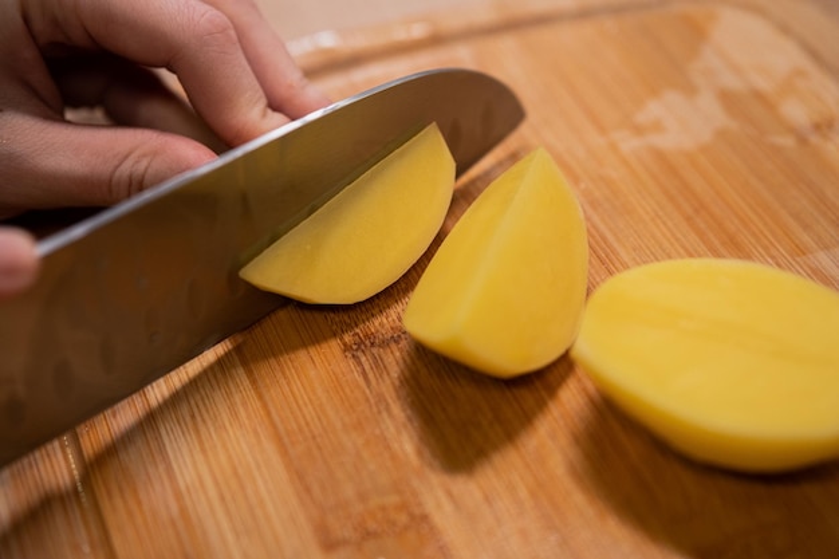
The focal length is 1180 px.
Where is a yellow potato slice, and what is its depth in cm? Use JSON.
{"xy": [508, 275], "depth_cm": 29.7}
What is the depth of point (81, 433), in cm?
29.9
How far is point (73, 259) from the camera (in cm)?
27.4
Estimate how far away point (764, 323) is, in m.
0.294
